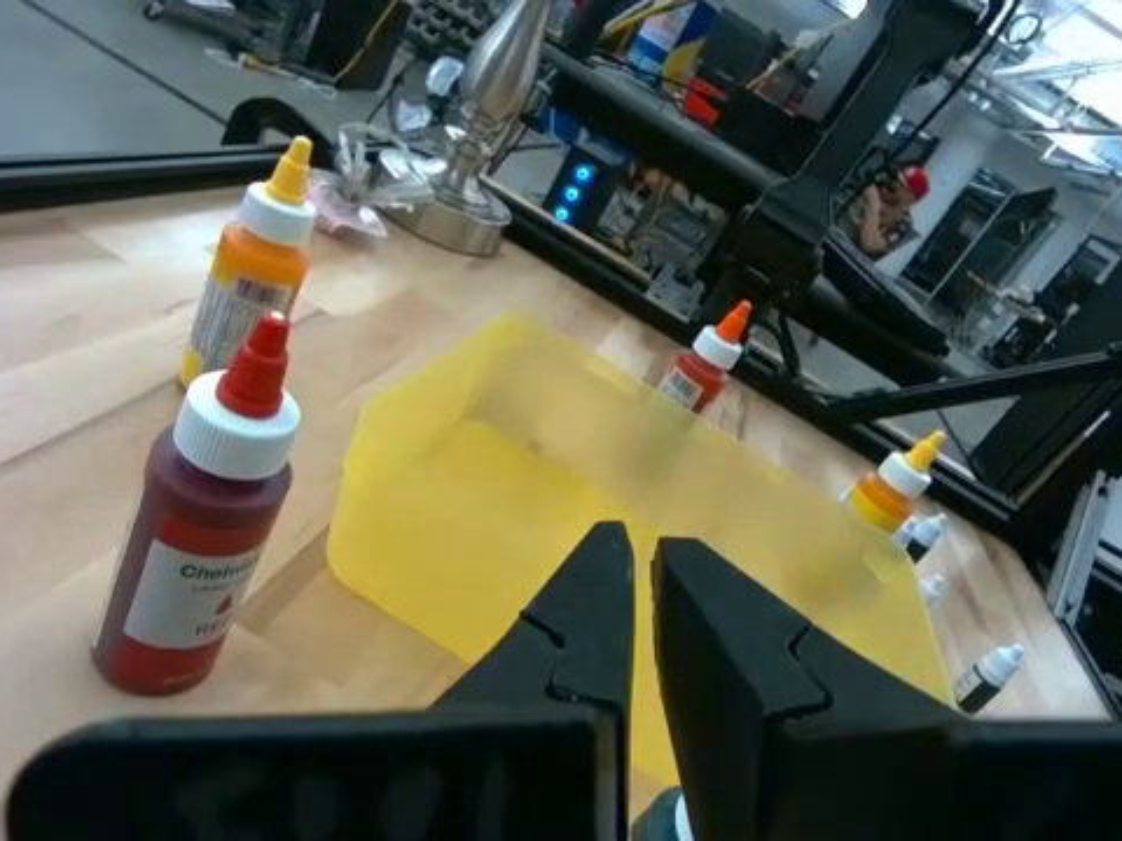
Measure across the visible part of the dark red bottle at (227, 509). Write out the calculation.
True size ≈ 3.3 cm
Edge pixels: (144, 486), (274, 522)
Size in the image = √((274 − 144)² + (522 − 486)²) = 135 px
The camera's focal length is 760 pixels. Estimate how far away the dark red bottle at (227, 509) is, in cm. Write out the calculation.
Depth = focal length × true size / size in the image = 760 × 3.3 / 135 = 18.6 cm
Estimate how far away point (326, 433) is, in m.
0.378
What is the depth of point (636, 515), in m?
0.455
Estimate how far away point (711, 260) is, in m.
0.928
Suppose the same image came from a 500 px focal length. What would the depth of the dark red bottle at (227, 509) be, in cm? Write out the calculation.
Depth = focal length × true size / size in the image = 500 × 3.3 / 135 = 12.2 cm
